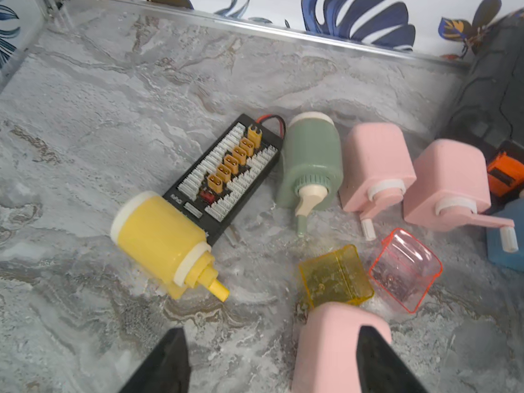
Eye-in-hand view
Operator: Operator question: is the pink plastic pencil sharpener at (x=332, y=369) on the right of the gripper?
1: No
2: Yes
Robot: 2
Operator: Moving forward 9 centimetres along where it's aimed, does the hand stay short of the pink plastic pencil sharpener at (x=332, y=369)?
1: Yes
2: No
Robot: 2
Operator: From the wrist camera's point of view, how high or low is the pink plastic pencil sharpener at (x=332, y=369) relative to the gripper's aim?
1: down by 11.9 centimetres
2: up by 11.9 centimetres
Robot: 1
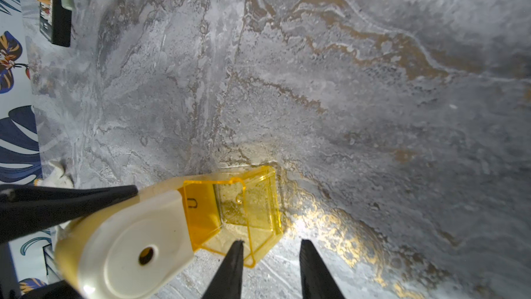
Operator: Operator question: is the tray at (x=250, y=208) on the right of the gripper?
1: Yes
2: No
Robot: 2
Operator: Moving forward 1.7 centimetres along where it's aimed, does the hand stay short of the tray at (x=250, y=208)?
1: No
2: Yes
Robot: 2
